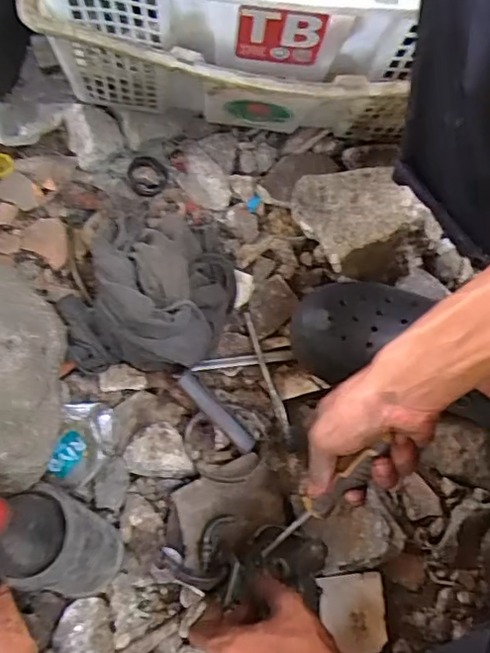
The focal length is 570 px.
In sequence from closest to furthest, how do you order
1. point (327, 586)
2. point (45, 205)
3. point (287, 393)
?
1. point (327, 586)
2. point (287, 393)
3. point (45, 205)

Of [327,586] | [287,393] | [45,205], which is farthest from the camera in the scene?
[45,205]

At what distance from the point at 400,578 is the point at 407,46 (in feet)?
1.660

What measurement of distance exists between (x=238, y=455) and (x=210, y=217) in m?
0.292

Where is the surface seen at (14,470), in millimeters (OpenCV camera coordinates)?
(-170, 106, 409)

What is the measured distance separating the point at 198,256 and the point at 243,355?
0.120 m

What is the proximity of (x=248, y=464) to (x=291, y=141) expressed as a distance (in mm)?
415

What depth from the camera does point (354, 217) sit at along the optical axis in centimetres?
62.1

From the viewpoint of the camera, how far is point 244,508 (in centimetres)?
55.7

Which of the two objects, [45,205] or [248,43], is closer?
[248,43]

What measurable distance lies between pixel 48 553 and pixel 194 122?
531 millimetres

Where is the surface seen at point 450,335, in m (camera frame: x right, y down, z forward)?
(0.134, 0.006, 0.377)

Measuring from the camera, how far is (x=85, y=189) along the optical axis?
694 millimetres

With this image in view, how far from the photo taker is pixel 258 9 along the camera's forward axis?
49.0 centimetres

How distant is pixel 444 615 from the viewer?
543 mm

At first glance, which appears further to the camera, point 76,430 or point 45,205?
point 45,205

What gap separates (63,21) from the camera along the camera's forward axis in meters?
0.518

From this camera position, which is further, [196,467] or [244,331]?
[244,331]

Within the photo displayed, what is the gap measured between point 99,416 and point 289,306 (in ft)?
0.802

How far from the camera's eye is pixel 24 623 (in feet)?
1.605

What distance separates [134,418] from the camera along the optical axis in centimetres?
59.8

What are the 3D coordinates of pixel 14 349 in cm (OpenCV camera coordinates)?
(-16.7, 1.7, 40.4)

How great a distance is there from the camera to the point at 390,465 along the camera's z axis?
416mm
